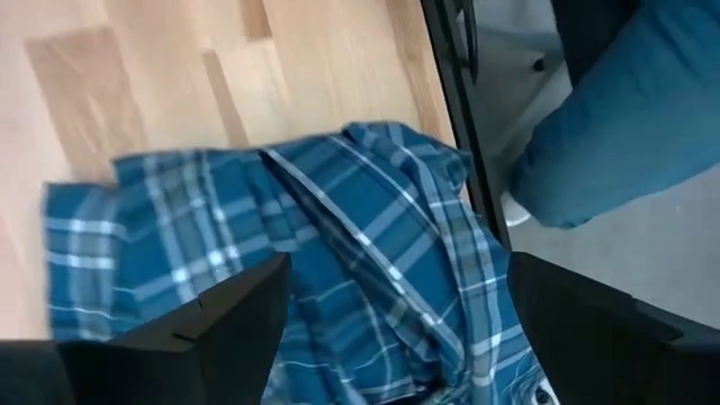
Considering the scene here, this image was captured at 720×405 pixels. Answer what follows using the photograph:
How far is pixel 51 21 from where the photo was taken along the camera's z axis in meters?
0.201

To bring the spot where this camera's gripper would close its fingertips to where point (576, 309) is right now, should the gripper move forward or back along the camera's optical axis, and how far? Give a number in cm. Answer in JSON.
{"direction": "back", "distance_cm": 3.4}

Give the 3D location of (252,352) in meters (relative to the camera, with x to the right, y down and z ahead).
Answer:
(-0.026, 0.034, 0.084)

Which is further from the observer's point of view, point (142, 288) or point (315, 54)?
point (315, 54)

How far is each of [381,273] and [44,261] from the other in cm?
20.0

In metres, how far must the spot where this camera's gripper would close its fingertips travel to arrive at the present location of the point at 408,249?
0.038

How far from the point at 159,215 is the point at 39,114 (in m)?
0.116

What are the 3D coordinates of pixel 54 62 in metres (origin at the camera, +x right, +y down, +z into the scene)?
(-0.173, -0.080, 0.202)

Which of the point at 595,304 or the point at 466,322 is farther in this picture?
the point at 466,322

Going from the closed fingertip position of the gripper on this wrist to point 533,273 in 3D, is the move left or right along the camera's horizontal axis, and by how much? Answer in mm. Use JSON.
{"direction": "right", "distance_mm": 32}

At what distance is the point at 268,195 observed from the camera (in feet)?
0.519

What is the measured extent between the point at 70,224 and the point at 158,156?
0.057 m

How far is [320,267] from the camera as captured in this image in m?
0.153

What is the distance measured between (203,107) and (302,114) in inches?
2.32

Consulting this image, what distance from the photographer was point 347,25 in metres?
0.230

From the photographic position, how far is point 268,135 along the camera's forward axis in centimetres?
22.5

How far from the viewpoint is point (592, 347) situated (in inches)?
2.80

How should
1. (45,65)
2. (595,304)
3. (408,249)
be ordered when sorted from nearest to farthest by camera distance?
(595,304), (408,249), (45,65)

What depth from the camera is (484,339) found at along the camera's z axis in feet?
0.490

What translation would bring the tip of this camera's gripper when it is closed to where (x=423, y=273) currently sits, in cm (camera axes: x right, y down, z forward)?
(1.4, 0.8, 3.7)

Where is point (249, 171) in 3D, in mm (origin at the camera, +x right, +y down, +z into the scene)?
(-51, -15, 163)

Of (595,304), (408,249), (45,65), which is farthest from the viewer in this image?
(45,65)

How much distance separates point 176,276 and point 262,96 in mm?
122

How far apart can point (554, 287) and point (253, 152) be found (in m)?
0.135

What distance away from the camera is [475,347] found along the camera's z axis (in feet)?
0.488

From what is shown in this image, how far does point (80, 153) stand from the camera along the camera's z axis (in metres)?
0.207

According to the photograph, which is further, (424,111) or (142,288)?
(424,111)
